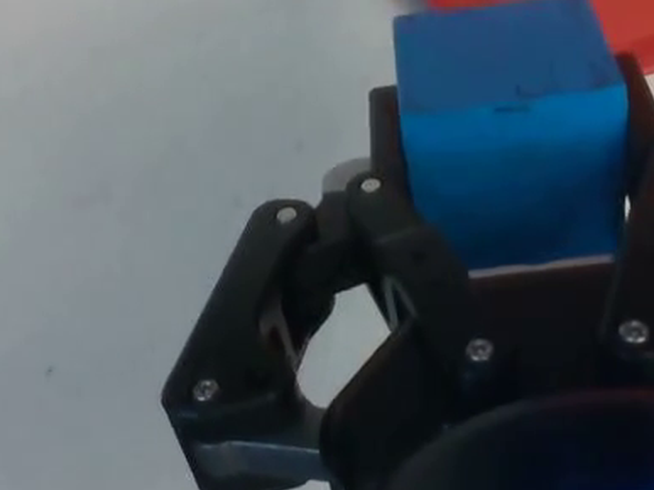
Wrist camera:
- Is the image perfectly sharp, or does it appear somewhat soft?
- The image appears somewhat soft, with little fine detail visible.
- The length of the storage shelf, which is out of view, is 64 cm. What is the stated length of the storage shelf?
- The stated length of the storage shelf is 64 cm.
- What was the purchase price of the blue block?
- The purchase price of the blue block cannot be determined from the photo.
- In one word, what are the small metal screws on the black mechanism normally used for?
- Fastening
- what depth is the block near (509, 124) at
Answer in a sentence.
- That's 18.7 centimetres.
- Could you check if the surface at (203, 277) is closer to the camera than 63 centimetres? Yes or no?
- yes
